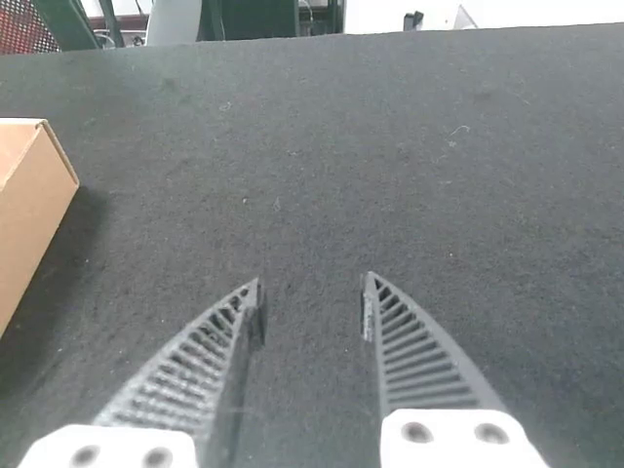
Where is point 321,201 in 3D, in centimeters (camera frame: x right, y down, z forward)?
(1.0, -1.7, 27.8)

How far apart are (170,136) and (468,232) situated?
0.723 ft

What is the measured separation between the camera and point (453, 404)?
9.5 cm

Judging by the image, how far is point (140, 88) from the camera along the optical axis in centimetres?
37.5

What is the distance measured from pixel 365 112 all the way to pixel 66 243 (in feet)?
0.744

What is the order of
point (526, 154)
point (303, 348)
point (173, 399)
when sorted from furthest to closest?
point (526, 154), point (303, 348), point (173, 399)

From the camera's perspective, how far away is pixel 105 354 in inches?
8.31

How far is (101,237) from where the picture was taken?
262mm

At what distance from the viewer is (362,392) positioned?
7.72 inches

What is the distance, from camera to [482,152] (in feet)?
1.004

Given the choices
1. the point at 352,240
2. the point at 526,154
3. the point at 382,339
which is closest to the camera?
the point at 382,339

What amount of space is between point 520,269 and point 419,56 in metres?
0.240

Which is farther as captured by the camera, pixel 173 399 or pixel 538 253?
pixel 538 253

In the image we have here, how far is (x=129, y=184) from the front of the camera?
11.53 inches

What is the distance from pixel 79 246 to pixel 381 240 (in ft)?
0.578

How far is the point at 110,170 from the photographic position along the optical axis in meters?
0.303

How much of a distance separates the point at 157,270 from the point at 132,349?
47mm

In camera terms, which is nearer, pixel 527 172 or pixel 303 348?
pixel 303 348

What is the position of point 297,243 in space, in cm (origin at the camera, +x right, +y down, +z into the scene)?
(-0.5, 0.9, 25.5)

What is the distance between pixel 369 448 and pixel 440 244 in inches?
4.71

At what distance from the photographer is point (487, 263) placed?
0.793ft

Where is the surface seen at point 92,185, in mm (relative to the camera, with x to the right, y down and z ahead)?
(-142, -28, 293)

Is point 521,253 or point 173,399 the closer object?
point 173,399
